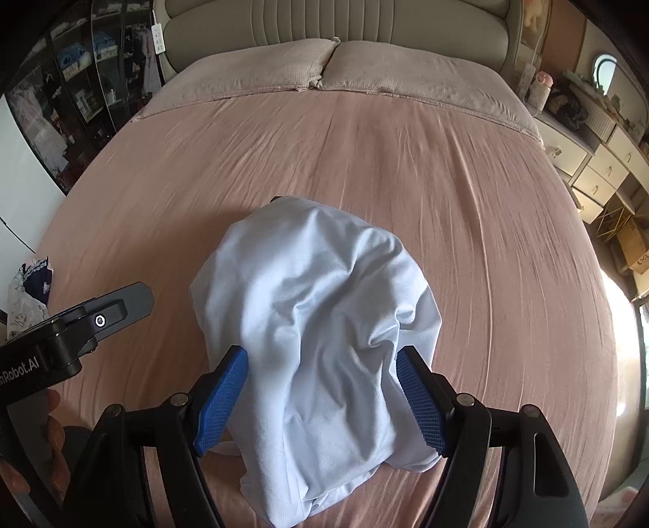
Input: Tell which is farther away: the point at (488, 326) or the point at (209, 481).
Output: point at (488, 326)
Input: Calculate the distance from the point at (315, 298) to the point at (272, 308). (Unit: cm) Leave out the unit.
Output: 3.1
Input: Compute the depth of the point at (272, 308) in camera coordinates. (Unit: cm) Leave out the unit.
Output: 16.2
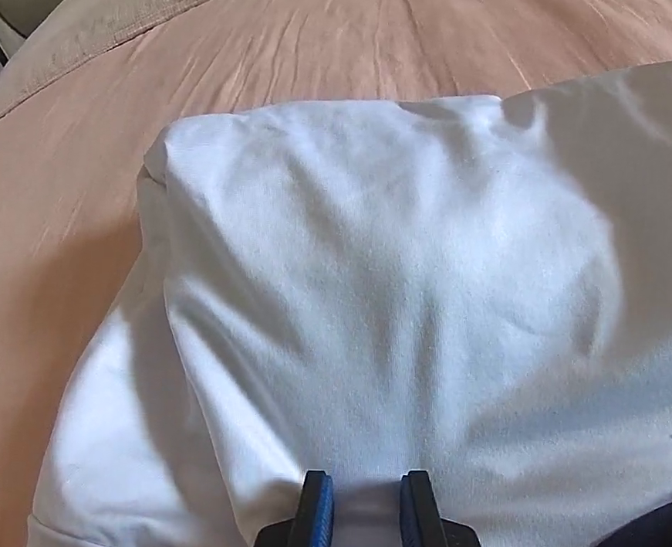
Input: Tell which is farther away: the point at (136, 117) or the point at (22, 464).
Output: point at (136, 117)
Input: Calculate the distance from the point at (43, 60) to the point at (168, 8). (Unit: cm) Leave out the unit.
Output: 24.5
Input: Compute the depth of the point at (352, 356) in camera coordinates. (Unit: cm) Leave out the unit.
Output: 12.4
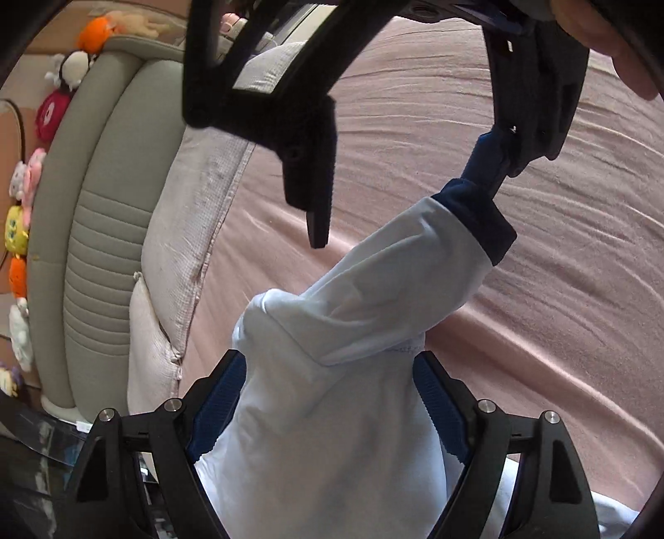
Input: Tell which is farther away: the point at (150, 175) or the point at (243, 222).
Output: point at (150, 175)
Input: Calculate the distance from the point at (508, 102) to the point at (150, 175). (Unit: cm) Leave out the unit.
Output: 79.0
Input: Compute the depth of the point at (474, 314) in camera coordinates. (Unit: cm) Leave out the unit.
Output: 10.5
